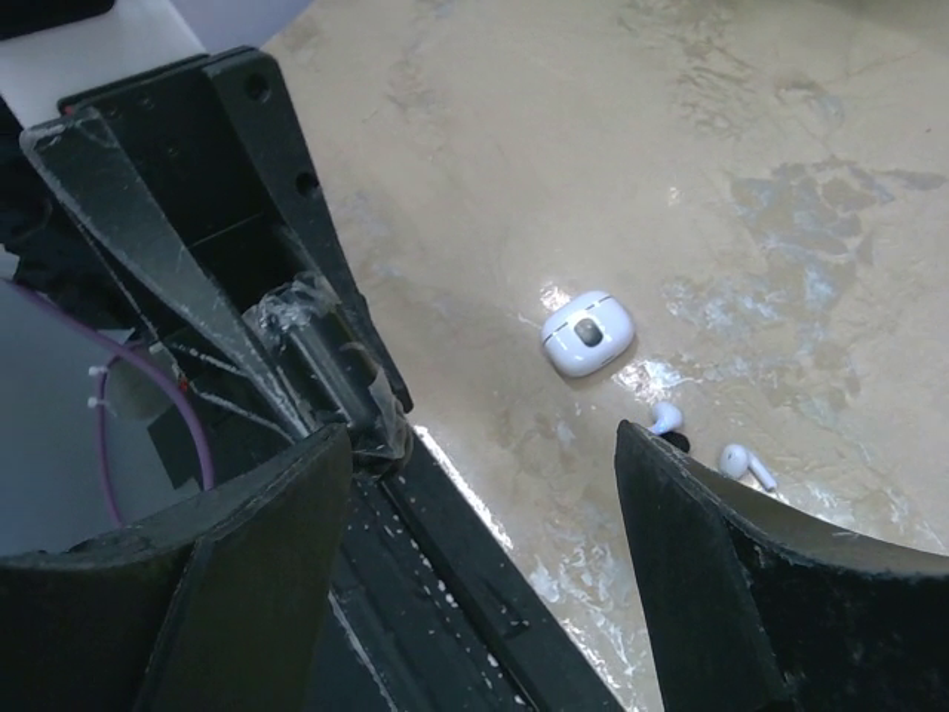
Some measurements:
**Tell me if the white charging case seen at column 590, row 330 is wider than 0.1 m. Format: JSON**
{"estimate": false}

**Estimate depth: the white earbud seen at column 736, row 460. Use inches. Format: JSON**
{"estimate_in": 12.2}

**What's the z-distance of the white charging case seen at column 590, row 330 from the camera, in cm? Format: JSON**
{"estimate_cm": 34.8}

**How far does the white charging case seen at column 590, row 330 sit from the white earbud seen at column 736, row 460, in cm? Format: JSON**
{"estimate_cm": 10.8}

